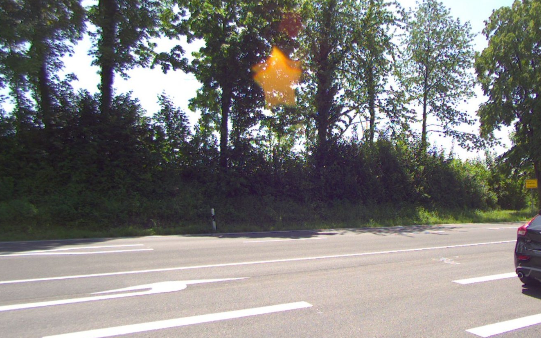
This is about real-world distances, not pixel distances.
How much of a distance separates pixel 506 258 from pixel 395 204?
70.1 feet

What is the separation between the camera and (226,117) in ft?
75.5

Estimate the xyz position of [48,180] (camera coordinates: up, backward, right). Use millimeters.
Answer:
(-477, -17296, -8990)

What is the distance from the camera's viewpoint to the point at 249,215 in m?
20.0

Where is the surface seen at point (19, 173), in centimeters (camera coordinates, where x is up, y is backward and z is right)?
(-19, -1727, -1009)

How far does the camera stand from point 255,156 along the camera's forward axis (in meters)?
22.3

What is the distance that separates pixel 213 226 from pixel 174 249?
21.9 feet

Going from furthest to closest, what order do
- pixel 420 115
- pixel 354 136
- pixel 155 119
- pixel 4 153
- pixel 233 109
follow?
1. pixel 420 115
2. pixel 354 136
3. pixel 233 109
4. pixel 155 119
5. pixel 4 153

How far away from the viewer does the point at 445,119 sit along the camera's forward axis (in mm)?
32644

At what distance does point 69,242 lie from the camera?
11.5m

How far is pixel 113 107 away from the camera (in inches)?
785

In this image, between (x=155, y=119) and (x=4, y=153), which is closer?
(x=4, y=153)

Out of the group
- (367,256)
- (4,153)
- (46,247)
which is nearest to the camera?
(367,256)

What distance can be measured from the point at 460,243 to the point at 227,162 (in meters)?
14.1

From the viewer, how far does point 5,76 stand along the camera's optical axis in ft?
59.9

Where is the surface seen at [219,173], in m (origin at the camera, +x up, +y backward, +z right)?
(-0.21, -20.77, -2.52)

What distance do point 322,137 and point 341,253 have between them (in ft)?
53.7

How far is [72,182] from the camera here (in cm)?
1765

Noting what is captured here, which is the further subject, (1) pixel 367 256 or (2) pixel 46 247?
(2) pixel 46 247

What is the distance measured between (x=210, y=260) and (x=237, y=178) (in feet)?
40.9

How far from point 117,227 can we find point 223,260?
8.39m

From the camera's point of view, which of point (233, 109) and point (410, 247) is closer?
point (410, 247)

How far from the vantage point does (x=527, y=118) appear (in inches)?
1321
